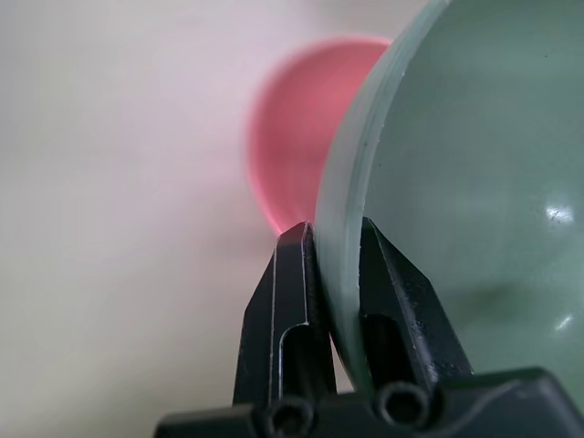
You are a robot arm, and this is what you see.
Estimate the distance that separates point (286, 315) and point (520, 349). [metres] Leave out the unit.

0.118

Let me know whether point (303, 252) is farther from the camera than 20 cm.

no

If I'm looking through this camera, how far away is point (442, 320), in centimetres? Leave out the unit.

6.1

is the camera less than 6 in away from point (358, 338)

yes

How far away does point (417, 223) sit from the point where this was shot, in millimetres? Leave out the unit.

121

